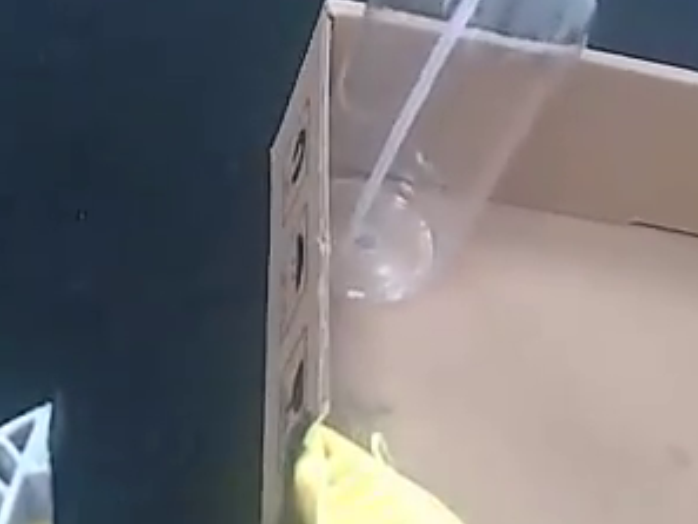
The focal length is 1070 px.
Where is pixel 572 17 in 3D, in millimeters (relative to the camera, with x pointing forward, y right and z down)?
(204, 40, -45)

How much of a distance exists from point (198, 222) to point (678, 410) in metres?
0.129

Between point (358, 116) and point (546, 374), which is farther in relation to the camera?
point (546, 374)

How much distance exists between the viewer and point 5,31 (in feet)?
0.943

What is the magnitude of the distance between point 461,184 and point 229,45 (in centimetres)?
10.6

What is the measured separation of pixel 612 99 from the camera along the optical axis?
0.280 m

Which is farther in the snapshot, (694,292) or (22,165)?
(694,292)

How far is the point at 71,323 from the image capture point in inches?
9.49

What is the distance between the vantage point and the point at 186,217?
0.887 feet

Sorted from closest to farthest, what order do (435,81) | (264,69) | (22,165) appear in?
(435,81) → (22,165) → (264,69)

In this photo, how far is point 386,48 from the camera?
208 millimetres

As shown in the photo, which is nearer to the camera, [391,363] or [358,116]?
[358,116]

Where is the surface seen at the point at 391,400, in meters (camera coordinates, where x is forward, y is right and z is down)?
(0.259, 0.010, 0.033)

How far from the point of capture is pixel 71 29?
0.296 m

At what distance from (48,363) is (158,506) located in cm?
4.1

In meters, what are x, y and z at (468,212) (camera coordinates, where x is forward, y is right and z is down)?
(0.253, 0.027, -0.011)

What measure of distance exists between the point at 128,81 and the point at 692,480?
176mm

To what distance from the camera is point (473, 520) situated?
0.760 feet

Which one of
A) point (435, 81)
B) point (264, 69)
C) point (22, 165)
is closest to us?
point (435, 81)

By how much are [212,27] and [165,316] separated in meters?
0.104

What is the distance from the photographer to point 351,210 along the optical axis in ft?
0.791

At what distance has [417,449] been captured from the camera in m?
0.248

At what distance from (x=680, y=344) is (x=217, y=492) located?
13.6cm
